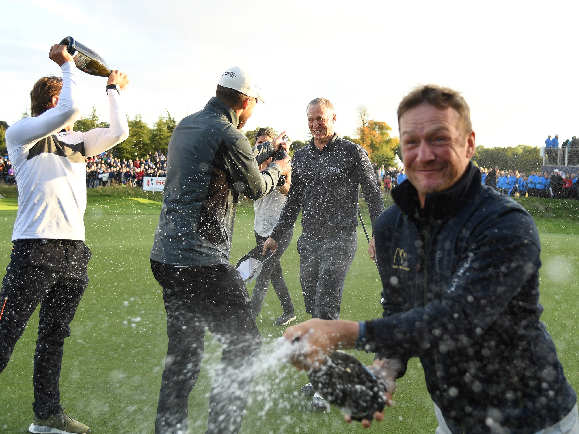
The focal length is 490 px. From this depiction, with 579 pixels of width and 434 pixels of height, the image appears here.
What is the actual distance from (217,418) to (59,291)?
4.64 feet

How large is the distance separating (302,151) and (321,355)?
3384mm

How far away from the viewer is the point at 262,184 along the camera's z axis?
3.24 meters

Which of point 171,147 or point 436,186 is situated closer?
point 436,186

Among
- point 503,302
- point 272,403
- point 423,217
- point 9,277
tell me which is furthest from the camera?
point 272,403

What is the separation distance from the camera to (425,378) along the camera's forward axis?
6.36ft

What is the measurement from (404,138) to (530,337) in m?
0.86

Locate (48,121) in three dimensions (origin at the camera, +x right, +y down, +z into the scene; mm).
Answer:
(-1518, -601, 3064)

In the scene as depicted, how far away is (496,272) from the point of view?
5.18 ft

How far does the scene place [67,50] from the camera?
3443 mm

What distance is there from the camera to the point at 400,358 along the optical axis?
2.10 metres

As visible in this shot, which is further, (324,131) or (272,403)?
(324,131)

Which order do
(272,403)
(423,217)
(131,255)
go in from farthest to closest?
(131,255) > (272,403) > (423,217)

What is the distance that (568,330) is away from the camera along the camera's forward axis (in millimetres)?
5488

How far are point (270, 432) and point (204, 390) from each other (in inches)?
31.9

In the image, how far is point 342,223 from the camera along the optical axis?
4520 millimetres

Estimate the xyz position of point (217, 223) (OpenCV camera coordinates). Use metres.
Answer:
(-0.45, 0.04, 3.04)

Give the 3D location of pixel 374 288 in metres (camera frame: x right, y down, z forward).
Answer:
(1.28, 1.08, 7.34)

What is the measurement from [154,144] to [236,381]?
46467 millimetres

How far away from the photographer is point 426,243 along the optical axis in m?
1.89

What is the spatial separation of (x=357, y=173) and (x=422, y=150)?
2.74 m

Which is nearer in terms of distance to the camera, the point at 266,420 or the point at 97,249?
the point at 266,420

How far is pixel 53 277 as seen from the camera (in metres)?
3.19
